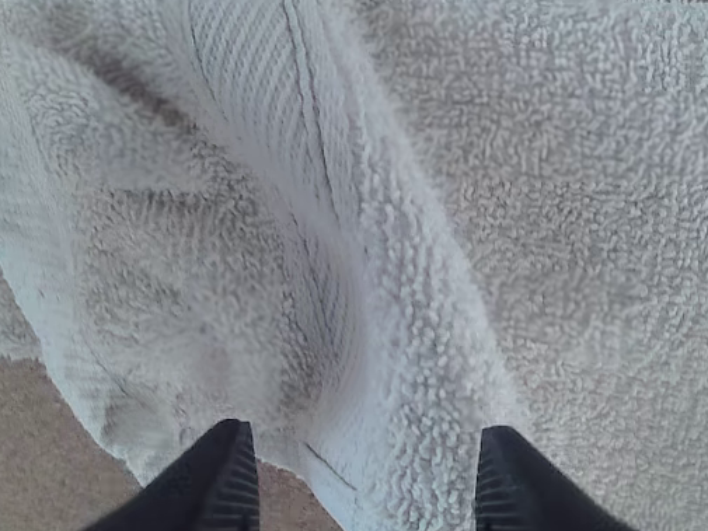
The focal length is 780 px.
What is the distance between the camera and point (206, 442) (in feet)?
0.28

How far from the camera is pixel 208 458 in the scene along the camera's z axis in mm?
80

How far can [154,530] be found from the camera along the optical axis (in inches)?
2.41

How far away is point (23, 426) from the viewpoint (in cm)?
19.5

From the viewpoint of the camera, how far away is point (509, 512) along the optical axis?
0.07m

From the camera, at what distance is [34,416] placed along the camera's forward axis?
194 mm

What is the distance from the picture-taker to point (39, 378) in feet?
0.63

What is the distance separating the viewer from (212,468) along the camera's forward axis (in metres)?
0.08

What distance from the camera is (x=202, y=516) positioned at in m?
0.07
